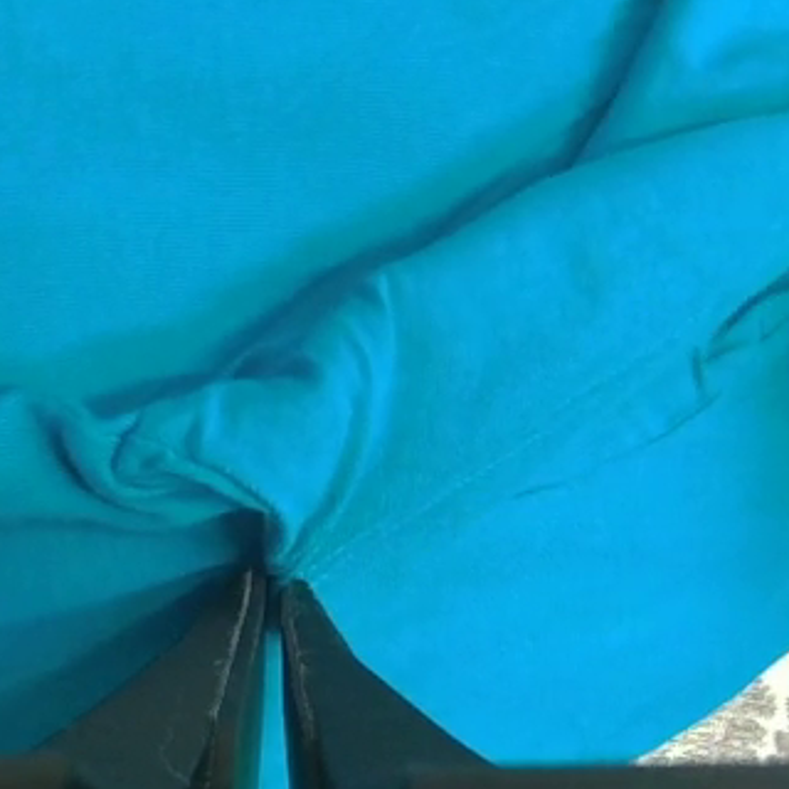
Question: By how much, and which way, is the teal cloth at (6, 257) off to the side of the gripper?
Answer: Just about 3.1 cm left.

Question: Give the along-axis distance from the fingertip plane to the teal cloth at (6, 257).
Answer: Around 1.2 cm to go.

